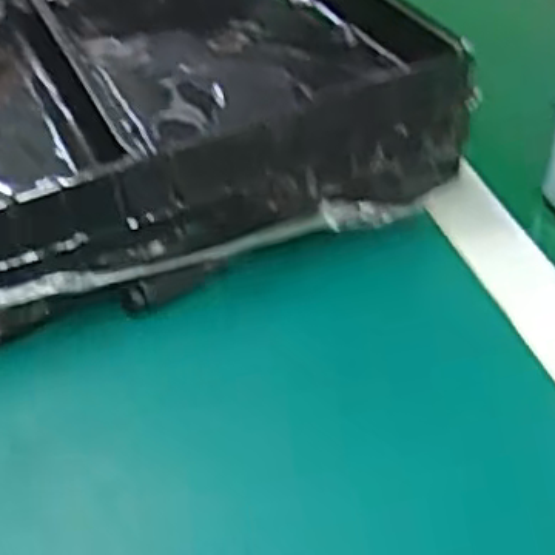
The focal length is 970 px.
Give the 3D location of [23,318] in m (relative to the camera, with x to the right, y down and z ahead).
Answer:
(-0.121, 0.019, 0.455)

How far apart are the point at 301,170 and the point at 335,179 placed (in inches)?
0.89

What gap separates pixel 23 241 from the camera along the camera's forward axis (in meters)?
0.435

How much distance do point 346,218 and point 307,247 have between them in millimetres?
30

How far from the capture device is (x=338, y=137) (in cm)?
48.0

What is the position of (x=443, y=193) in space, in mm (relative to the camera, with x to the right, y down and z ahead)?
(90, -46, 535)

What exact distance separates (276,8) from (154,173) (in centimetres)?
23.7

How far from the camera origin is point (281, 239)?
0.503 metres

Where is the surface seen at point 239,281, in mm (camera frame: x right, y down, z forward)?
(-19, 2, 490)

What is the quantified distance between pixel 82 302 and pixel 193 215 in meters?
0.069

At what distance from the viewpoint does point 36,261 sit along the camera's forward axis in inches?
17.36

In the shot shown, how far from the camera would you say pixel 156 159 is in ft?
1.457

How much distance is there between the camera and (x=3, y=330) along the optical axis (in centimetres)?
45.2

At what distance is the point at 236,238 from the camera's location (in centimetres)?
48.9

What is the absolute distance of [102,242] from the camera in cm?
45.2

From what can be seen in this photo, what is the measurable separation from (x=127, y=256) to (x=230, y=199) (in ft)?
0.186

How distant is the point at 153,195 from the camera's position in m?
0.448
